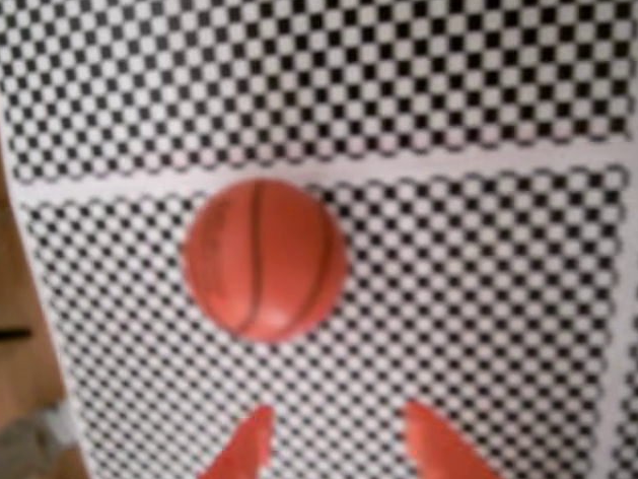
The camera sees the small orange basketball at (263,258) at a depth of 10.7 centimeters.
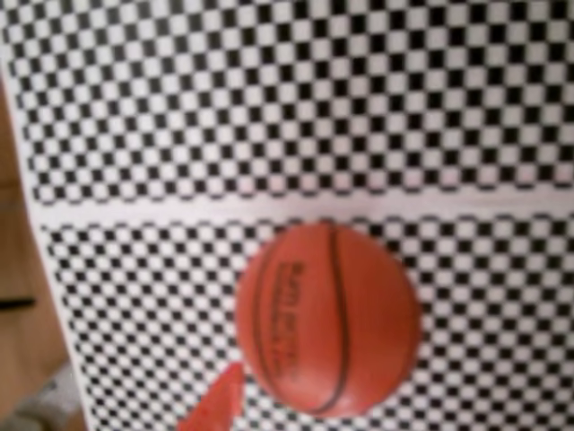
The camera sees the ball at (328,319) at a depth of 7.7 centimeters.
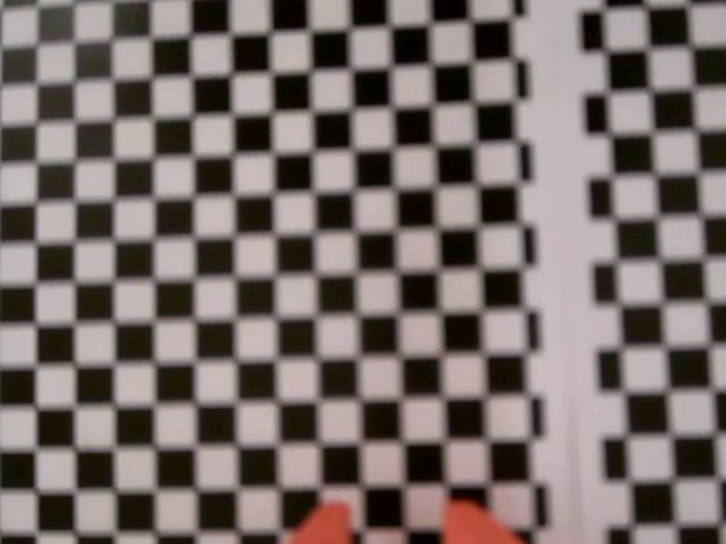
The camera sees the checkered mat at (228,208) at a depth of 10.3 centimeters.
